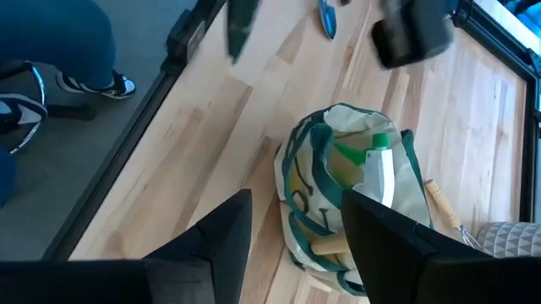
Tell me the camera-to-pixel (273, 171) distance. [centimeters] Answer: 39.2 centimeters
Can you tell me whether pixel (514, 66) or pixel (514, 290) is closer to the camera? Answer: pixel (514, 290)
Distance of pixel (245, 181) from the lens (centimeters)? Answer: 37.4 centimeters
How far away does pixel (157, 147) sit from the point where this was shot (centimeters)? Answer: 33.9 centimeters
